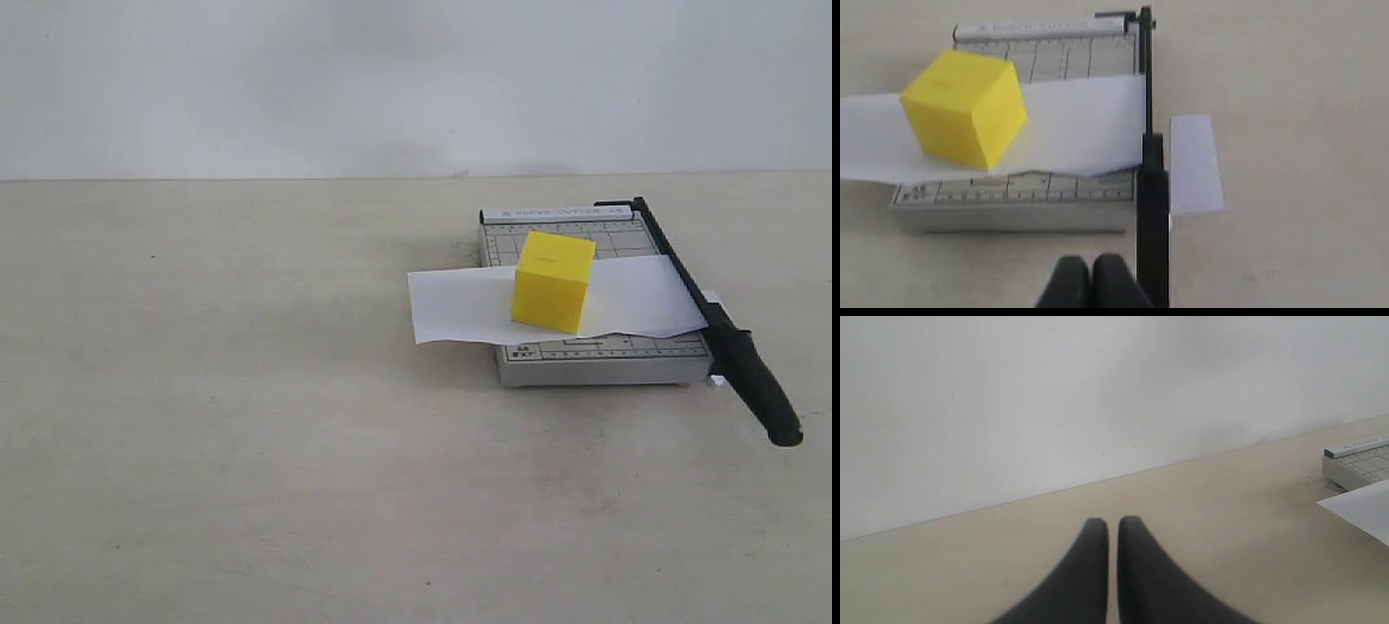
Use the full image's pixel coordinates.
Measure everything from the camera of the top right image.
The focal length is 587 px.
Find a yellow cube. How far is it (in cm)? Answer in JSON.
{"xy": [964, 106], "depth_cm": 40.0}
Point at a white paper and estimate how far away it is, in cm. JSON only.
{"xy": [1077, 122], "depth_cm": 46.1}
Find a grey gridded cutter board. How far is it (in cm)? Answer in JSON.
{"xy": [1013, 202], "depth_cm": 41.1}
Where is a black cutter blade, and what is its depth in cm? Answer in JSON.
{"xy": [1152, 202], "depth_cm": 35.7}
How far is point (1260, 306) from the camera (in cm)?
37.5
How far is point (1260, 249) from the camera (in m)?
0.404
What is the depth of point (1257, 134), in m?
0.483
